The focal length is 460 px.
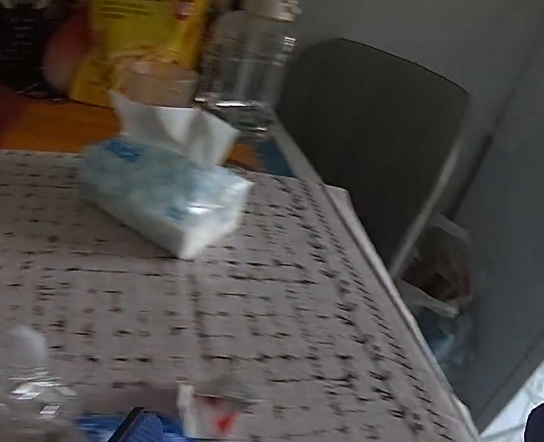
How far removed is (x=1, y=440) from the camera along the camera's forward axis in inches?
7.93

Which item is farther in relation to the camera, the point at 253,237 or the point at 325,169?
the point at 325,169

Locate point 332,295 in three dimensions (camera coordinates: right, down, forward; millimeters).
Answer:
(53, 65, 396)

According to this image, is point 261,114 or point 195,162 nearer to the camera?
point 195,162

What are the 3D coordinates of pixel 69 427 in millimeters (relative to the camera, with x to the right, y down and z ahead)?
(-120, 112, 224)

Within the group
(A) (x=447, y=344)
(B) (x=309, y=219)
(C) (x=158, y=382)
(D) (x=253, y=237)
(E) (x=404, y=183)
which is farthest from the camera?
(A) (x=447, y=344)

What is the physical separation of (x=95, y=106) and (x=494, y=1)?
0.98 m

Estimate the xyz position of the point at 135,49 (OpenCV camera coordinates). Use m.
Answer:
(-0.204, -0.252, 0.612)

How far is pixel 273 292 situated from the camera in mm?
379

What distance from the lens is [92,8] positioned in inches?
22.84

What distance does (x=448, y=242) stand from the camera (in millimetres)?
1245

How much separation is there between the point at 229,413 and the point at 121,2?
0.57 meters

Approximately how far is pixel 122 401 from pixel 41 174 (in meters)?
0.29

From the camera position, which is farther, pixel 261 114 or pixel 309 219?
pixel 261 114

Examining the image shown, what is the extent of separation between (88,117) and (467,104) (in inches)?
25.89

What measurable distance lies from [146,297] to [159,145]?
136 millimetres

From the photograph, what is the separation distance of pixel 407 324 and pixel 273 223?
0.568 feet

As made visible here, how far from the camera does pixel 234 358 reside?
0.30 metres

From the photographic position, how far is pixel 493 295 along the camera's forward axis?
1.17m

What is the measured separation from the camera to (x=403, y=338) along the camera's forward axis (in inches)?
14.60

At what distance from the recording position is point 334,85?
959 millimetres

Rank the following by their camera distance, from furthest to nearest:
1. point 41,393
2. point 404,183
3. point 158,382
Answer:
point 404,183 > point 158,382 > point 41,393

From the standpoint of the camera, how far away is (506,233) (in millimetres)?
1146
